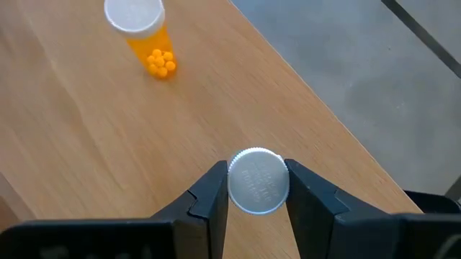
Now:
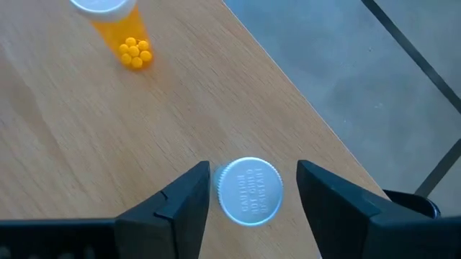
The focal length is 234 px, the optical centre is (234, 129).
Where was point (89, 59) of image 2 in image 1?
[121, 70]
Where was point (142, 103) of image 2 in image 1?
[168, 108]
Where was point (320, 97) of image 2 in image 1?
[338, 98]
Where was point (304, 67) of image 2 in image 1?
[320, 69]
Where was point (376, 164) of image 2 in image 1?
[399, 165]
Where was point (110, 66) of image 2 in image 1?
[139, 75]
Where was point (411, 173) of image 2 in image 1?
[439, 175]
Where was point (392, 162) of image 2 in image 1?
[416, 164]
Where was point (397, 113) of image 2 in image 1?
[420, 112]
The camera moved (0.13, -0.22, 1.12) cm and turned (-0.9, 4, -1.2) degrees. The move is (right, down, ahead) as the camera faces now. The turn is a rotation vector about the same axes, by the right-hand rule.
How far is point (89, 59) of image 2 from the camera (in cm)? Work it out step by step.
In image 1: (121, 70)
Lens distortion: small
Without the rotation = (121, 70) rotated by (0.9, -4, 1.2) degrees = (101, 61)
Parallax in x = 101 - 89 = 12 px
Pixels from centre = 101 - 234 = -133 px
Depth = (focal length * move right - pixels from centre * move ahead) / parallax = (234 * 0.13 - (-133) * 1.12) / 12 = (30.42 - (-148.96)) / 12 = 179.38 / 12 = 14.9 cm
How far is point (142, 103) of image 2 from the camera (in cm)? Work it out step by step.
In image 1: (168, 108)
Lens distortion: small
Without the rotation = (168, 108) rotated by (0.9, -4, 1.2) degrees = (150, 102)
Parallax in x = 150 - 142 = 8 px, too small to triangulate
Depth by eye ≈ 14.7 cm
